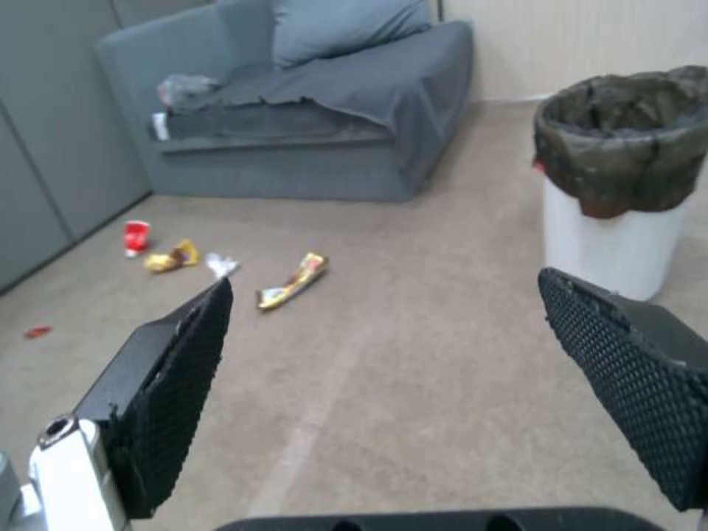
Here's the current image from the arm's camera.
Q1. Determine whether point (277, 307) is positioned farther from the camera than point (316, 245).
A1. Nope

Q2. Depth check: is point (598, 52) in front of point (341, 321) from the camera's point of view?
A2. Nope

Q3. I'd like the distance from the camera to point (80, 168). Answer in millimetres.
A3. Approximately 1556 mm

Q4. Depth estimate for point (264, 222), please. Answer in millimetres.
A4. Approximately 1267 mm

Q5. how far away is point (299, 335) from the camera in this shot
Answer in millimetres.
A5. Approximately 765 mm

